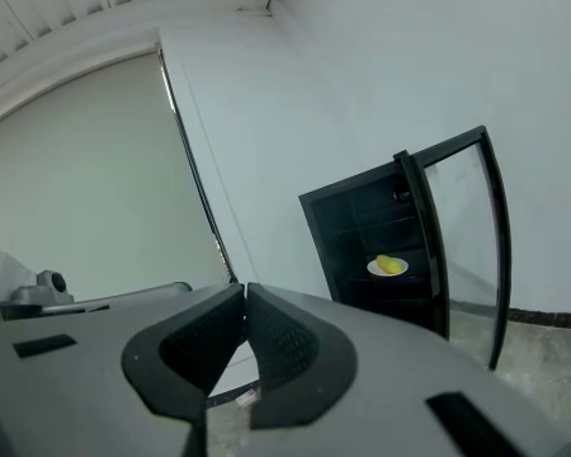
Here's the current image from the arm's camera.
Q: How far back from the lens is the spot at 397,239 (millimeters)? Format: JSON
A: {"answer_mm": 787}
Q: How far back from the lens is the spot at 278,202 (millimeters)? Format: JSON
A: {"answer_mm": 1069}
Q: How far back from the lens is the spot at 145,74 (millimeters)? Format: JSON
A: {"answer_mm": 880}
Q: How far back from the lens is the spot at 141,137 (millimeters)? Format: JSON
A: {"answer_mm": 924}
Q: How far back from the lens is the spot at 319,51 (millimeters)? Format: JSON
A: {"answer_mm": 1009}
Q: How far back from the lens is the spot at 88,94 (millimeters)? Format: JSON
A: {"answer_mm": 709}
